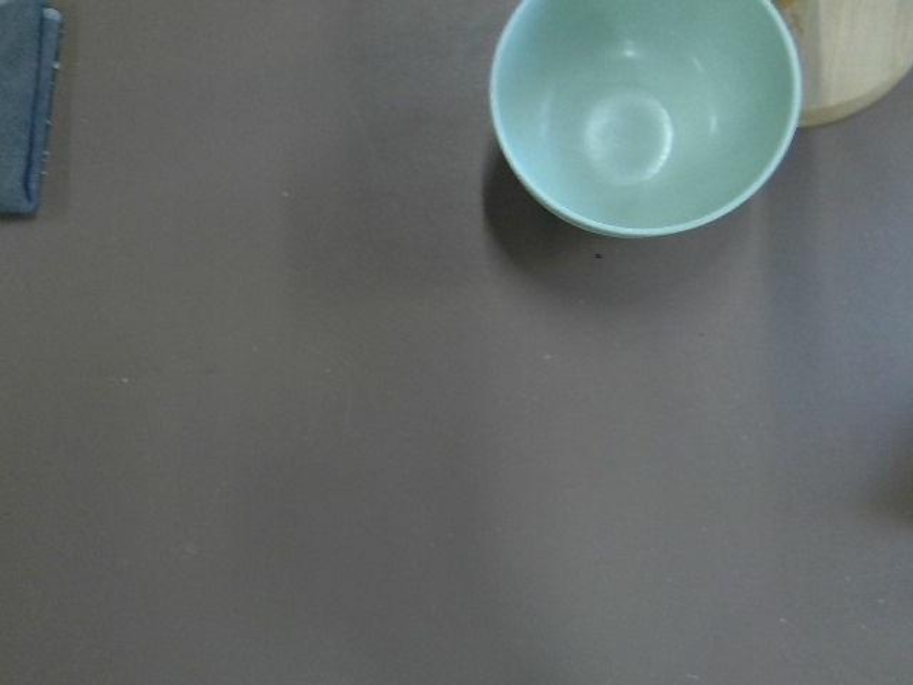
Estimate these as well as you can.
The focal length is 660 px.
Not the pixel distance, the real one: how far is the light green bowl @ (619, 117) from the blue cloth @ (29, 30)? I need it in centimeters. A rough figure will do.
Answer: approximately 32 cm
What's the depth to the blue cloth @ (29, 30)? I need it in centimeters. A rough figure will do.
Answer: approximately 36 cm
